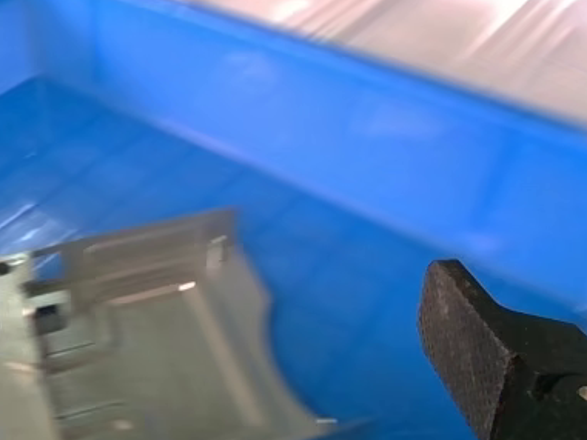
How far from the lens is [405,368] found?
0.974ft

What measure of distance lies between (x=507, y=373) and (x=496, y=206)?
20.9 centimetres

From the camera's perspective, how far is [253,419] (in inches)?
10.46

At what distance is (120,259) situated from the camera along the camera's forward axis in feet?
1.015

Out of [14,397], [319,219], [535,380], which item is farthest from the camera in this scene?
[319,219]

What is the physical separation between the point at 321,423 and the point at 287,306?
2.46 inches

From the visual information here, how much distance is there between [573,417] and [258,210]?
0.264 metres

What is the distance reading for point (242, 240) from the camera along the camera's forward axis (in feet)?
1.118

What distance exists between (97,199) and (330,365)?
0.160 m

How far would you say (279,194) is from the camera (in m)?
0.374

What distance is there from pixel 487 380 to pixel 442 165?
0.206 m

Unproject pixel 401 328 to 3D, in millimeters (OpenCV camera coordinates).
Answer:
(45, 49, 313)

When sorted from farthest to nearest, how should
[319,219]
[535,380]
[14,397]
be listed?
1. [319,219]
2. [14,397]
3. [535,380]

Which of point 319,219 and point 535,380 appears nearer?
point 535,380

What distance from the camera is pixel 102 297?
30.0 cm

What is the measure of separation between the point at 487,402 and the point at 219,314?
0.182 m

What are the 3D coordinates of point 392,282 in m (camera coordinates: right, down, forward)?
(0.044, 0.030, 0.332)

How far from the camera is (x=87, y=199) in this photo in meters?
0.359

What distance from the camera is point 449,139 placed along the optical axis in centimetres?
32.1

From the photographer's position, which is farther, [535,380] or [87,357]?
[87,357]

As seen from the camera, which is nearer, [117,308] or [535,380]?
[535,380]

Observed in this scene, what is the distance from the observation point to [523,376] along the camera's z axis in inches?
4.94

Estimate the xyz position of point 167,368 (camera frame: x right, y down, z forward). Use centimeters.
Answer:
(-5.5, 6.4, 27.7)
